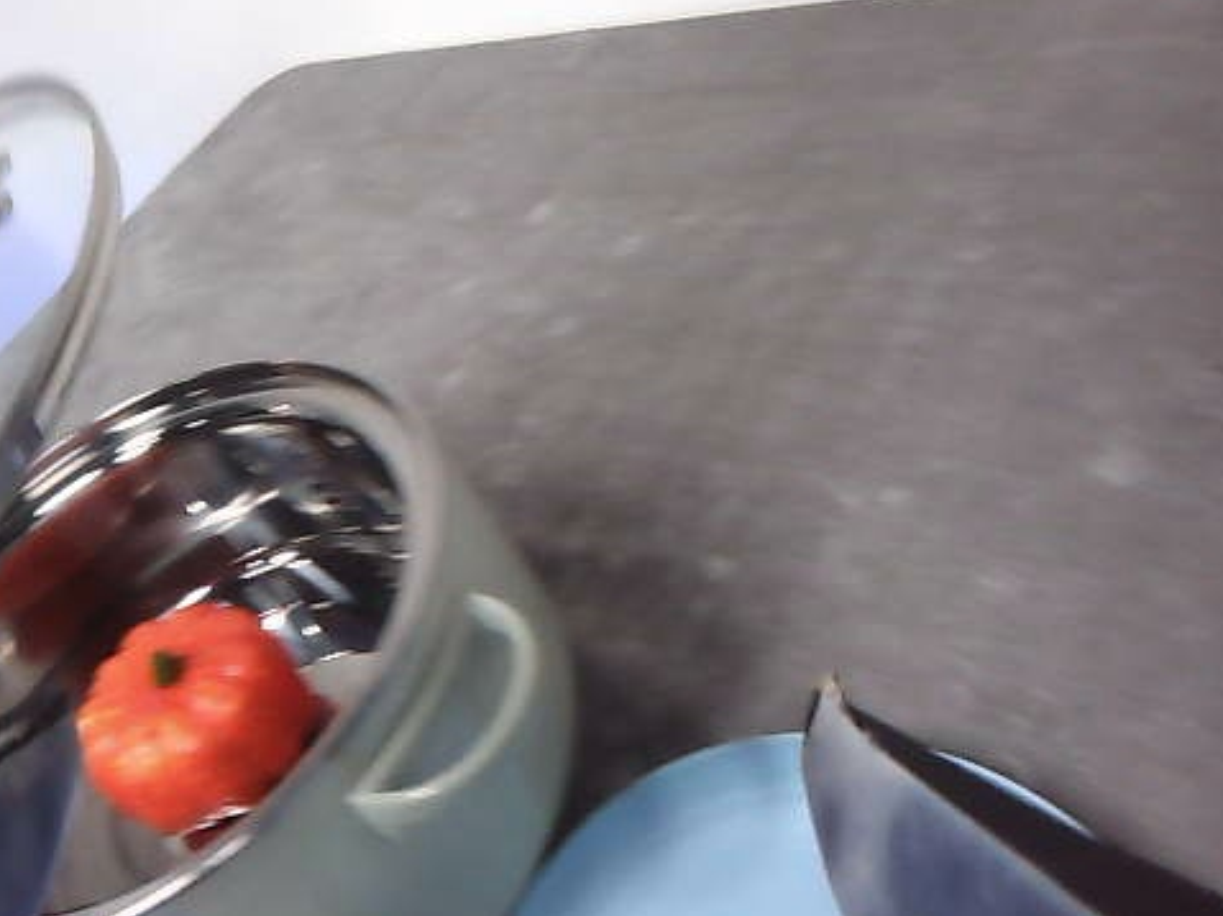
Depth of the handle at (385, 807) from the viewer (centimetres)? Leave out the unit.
30.6

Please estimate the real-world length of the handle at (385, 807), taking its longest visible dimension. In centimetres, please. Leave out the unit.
7.0

